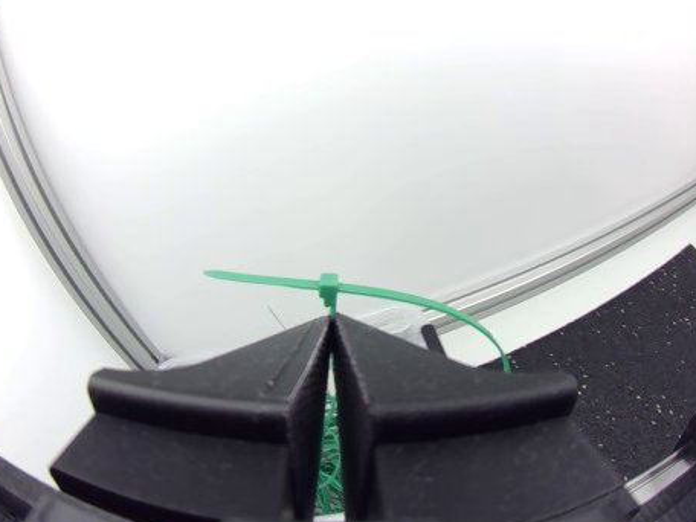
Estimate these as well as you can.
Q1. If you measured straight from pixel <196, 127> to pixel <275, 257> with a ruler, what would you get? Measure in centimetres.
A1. 18.5cm

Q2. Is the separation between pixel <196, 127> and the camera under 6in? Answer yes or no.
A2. no

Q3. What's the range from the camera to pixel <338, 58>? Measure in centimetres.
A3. 30.5cm

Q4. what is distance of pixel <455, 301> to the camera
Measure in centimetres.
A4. 49.6cm

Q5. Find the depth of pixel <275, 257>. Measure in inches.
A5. 16.8in

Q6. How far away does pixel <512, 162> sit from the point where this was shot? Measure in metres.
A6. 0.406m

